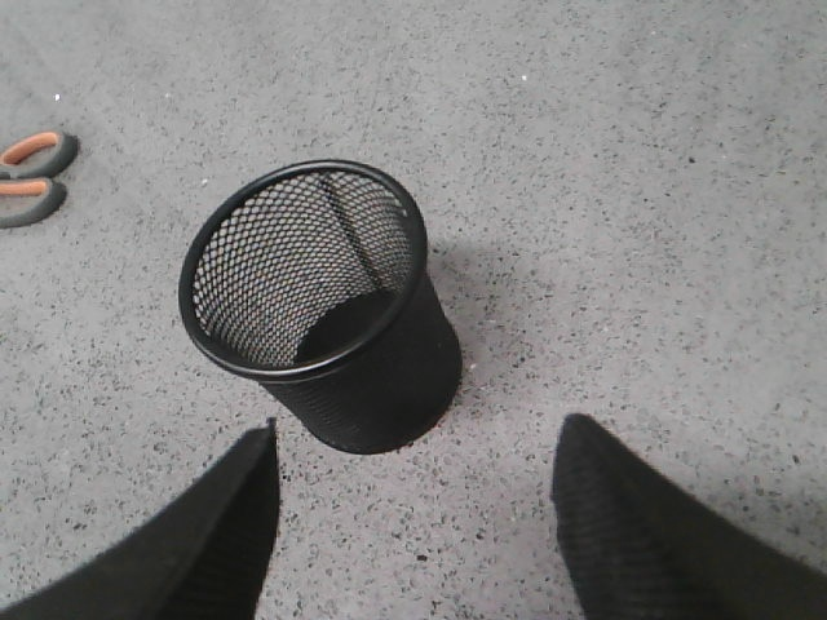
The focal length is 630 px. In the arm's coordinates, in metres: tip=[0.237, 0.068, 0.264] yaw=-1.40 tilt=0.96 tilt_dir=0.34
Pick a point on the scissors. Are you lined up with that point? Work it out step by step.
Scissors: pixel (23, 177)
Where the gripper would land if lowered straight down: (518, 590)
Error right in the picture ≈ -0.294 m
Error up in the picture ≈ 0.267 m
Picture right, in the arm's axes = (cos(yaw), sin(yaw)) = (cos(-1.40), sin(-1.40)) = (0.170, -0.985)
Picture up, in the arm's axes = (-sin(yaw), cos(yaw)) = (0.985, 0.170)
Move = error right × picture right + error up × picture up = -0.294 × (0.170, -0.985) + 0.267 × (0.985, 0.170) = (0.213, 0.335) m
Target = tip + move = (0.237, 0.068) + (0.213, 0.335) = (0.450, 0.403) m
Length of the move = √(0.213² + 0.335²) = 0.397 m
Lined up (within 0.02 m)? 0.397 ≥ 0.02, so no
